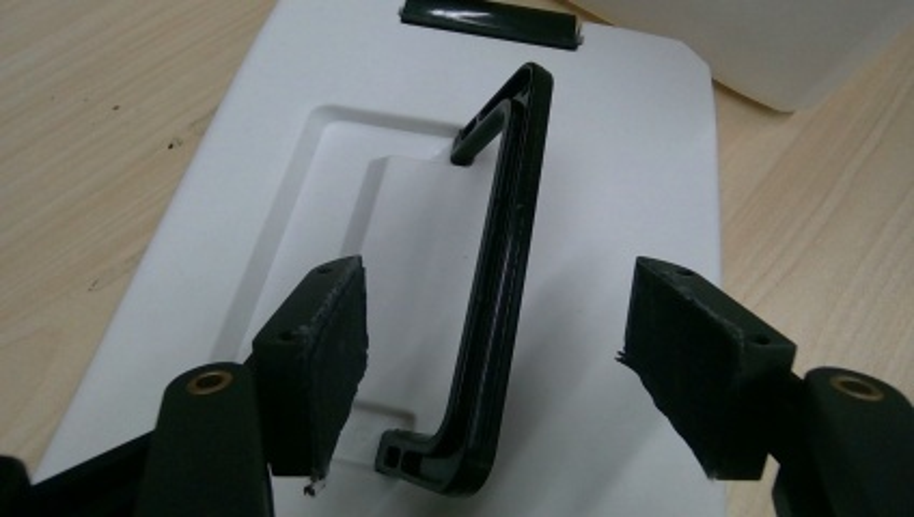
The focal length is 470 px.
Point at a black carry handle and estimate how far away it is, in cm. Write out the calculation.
Pixel: (445, 459)
Edges: (427, 487), (532, 65)
Span in pixels = sqrt((532 - 427)**2 + (487 - 65)**2) = 435 px
True span ~ 9.3 cm
Depth = focal length * true span / span in pixels = 470 * 9.3 / 435 = 10.0 cm
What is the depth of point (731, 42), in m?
0.18
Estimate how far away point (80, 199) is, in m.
0.18
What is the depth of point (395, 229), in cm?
15.1
